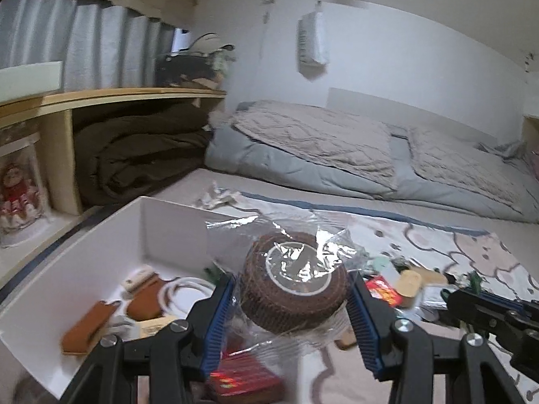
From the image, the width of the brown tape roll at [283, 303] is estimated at four centimetres.
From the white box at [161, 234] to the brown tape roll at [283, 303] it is thirty-four centimetres.
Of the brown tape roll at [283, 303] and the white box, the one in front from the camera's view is the brown tape roll.
